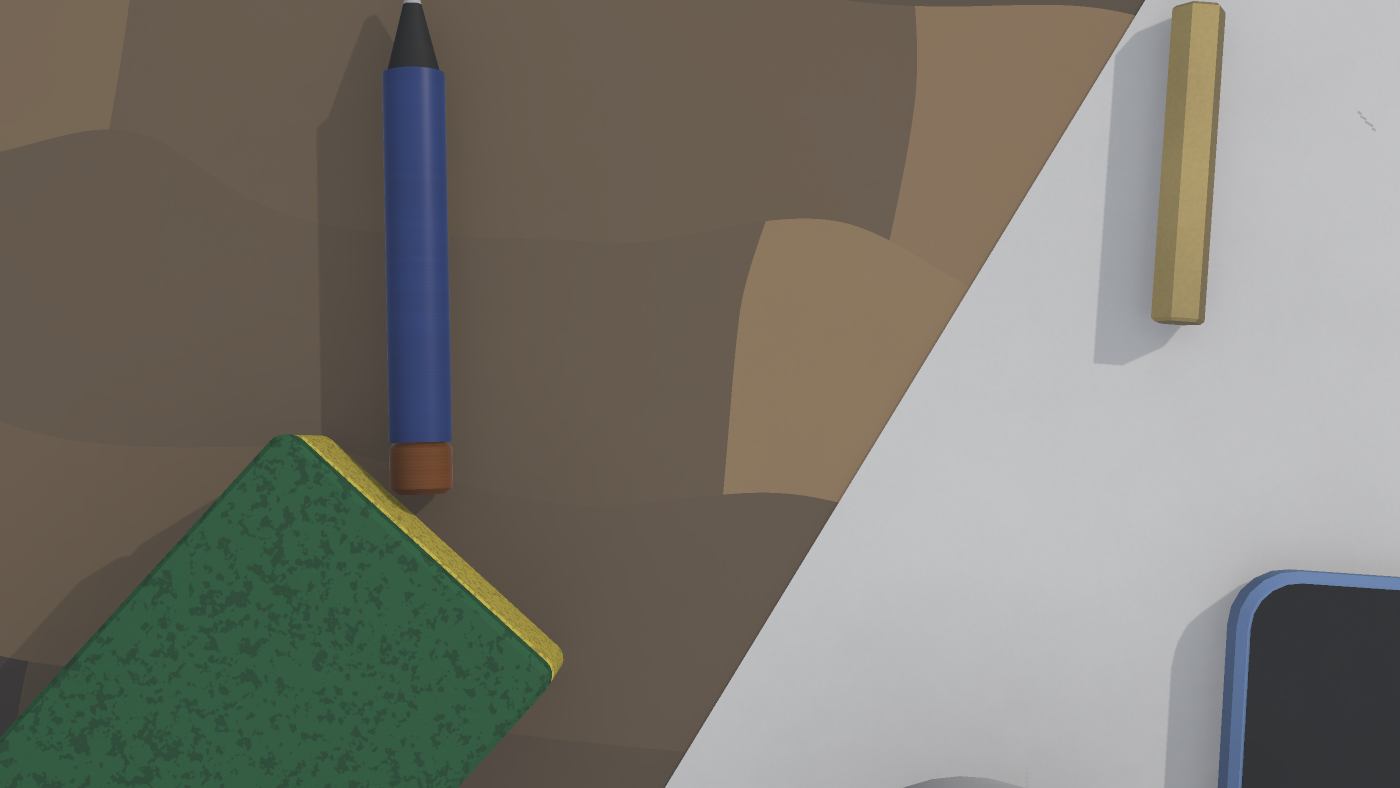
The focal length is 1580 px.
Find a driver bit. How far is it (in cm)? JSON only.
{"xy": [1188, 163], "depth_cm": 28.1}
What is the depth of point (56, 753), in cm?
25.9
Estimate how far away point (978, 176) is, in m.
0.290
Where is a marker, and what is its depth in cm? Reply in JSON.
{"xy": [417, 262], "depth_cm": 27.8}
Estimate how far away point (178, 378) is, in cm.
28.9
